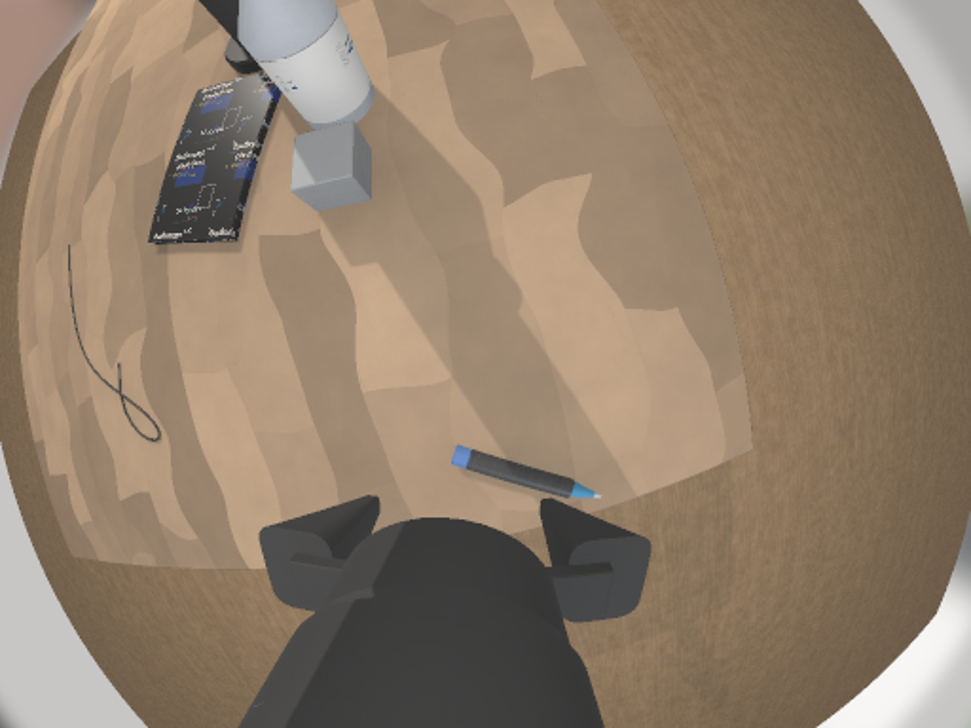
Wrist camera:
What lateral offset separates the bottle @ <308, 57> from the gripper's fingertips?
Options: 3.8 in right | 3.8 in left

3.8 in left

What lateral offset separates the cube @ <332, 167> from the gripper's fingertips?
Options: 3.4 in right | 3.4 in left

3.4 in left

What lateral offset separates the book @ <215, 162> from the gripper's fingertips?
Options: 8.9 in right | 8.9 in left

8.9 in left

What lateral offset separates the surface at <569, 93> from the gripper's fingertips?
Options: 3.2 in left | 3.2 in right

3.2 in right

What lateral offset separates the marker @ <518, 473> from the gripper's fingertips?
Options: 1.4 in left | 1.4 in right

1.4 in right

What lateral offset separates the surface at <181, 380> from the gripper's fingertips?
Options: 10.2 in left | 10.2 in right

10.2 in left

